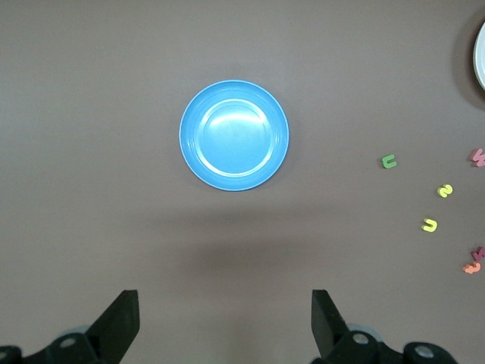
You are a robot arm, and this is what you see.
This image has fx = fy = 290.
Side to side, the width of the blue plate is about 0.20 m.
